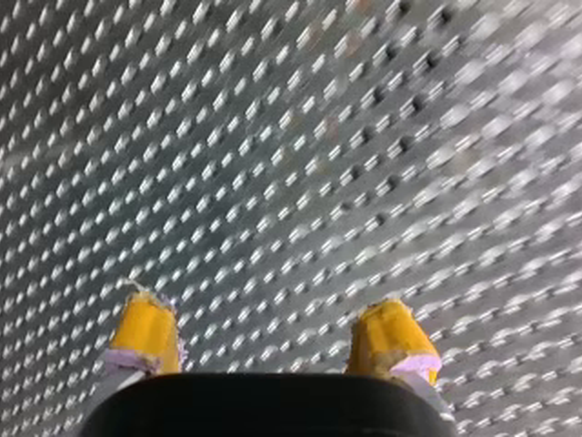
[request] in the picture how much farther away the spot at pixel (62, 132) is than the spot at pixel (461, 241)
[reply] 5.3 cm
[request] Where along the depth axis is the spot at pixel (77, 317), counting from the camera?
[reply] 37.7 cm
[request] What distance is the spot at pixel (451, 62) from the camera at?
[reply] 26.4 cm
[request] How far does the spot at pixel (53, 181) lie from the point of view of this shot?
[reply] 35.2 cm
[request] How far from the camera would you say the spot at pixel (521, 414) is?
[reply] 30.3 cm
[request] Along the viewing direction, how far away is the spot at pixel (559, 217)?
[reply] 27.0 cm
